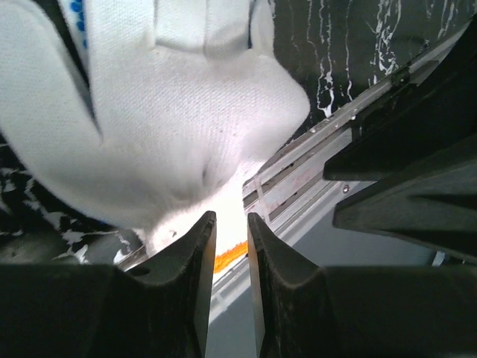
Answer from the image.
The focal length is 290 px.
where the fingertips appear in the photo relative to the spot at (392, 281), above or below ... Above.
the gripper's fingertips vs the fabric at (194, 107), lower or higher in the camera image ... Lower.
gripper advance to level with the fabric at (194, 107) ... 0.026 m.
